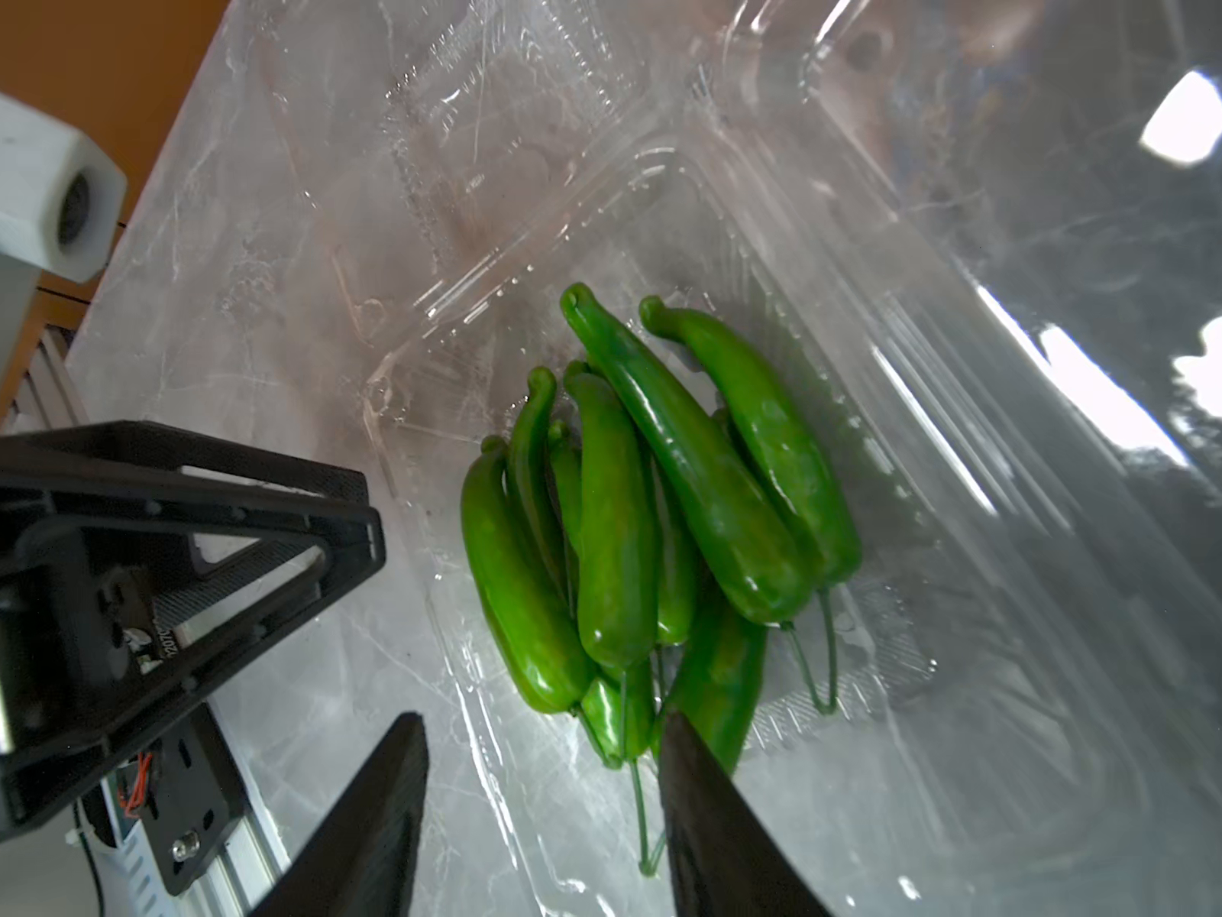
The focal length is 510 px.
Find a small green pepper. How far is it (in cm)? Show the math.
Pixel: (537, 638)
Opposite edges: (470, 467), (567, 711)
Size in the image = sqrt((567 - 470)**2 + (711 - 467)**2) = 263 px
Physical size ~ 7.8 cm
Distance = focal length * physical size / size in the image = 510 * 7.8 / 263 = 15.1 cm
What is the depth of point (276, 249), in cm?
30.1
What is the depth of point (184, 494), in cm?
11.1
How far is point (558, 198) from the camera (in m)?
0.216
